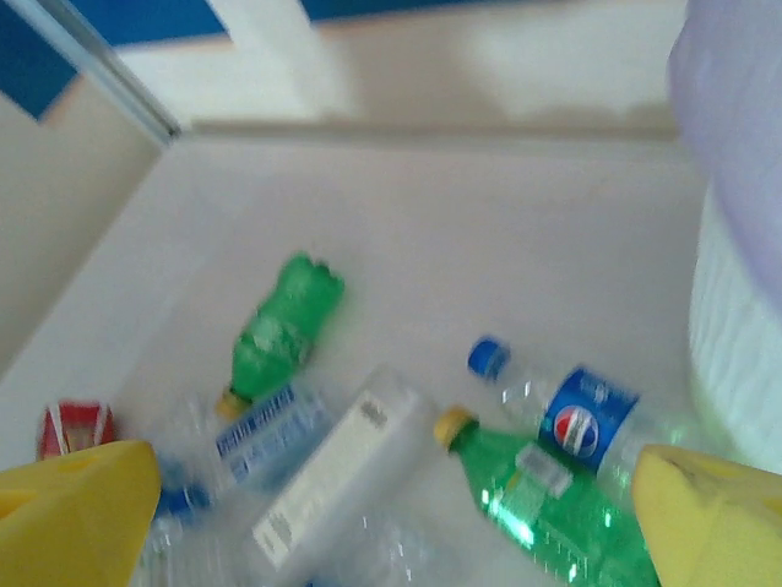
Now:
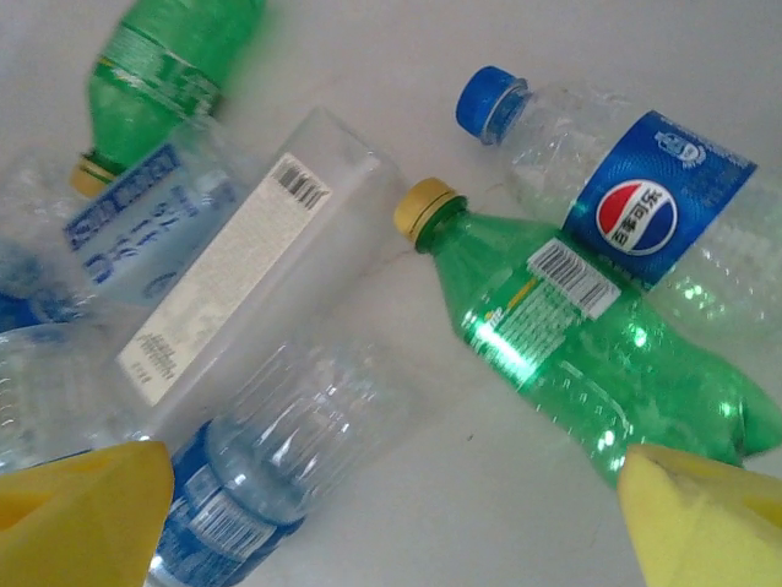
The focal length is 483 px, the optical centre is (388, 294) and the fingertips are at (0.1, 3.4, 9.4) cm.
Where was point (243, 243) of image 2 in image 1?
[338, 450]
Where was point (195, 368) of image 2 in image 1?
[306, 537]
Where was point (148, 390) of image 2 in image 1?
[274, 555]
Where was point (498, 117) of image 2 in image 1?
[493, 368]
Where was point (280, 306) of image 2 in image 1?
[361, 493]
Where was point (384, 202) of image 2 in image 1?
[426, 422]
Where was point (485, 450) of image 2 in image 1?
out of view
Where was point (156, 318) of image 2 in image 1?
[280, 503]
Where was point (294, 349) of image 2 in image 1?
[374, 522]
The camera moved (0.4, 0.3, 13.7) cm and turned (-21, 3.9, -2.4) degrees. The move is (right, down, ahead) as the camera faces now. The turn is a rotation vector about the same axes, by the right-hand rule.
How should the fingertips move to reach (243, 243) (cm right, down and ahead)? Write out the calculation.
Same point in image 1: (338, 450)
Lens distortion: small
Corrected for the turn = (338, 450) rotated by (21, -3.9, 2.4) degrees = (305, 266)
Parallax in x = 305 - 243 = 62 px
Pixels from centre = 305 - 388 = -83 px
Depth = (focal length · move right - pixels from centre · move ahead) / parallax = (483 · 0.4 - (-83) · 13.7) / 62 = (193.2 - (-1137.1)) / 62 = 1330.3 / 62 = 21.5 cm
Right of the camera = (x - centre x) · depth / focal length = (243 - 388) · 21.5 / 483 = -6.5 cm
Down from the camera = (y - centre y) · depth / focal length = (243 - 294) · 21.5 / 483 = -2.3 cm
Offset = (right, down, depth) - fingertips = (-6.5, -2.3, 21.5) - (0.1, 3.4, 9.4) = (-6.6, -5.7, 12.1) cm
Between the fingers? no
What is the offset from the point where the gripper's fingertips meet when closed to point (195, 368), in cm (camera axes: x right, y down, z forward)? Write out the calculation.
Same point in image 1: (306, 537)
Lens distortion: small
Corrected for the turn = (306, 537) rotated by (21, -3.9, 2.4) degrees = (276, 340)
Parallax in x = 276 - 195 = 81 px
Pixels from centre = 276 - 388 = -112 px
Depth = (focal length · move right - pixels from centre · move ahead) / parallax = (483 · 0.4 - (-112) · 13.7) / 81 = (193.2 - (-1534.4)) / 81 = 1727.6 / 81 = 21.3 cm
Right of the camera = (x - centre x) · depth / focal length = (195 - 388) · 21.3 / 483 = -8.5 cm
Down from the camera = (y - centre y) · depth / focal length = (368 - 294) · 21.3 / 483 = 3.3 cm
Offset = (right, down, depth) - fingertips = (-8.5, 3.3, 21.3) - (0.1, 3.4, 9.4) = (-8.6, -0.1, 11.9) cm
Between the fingers? no
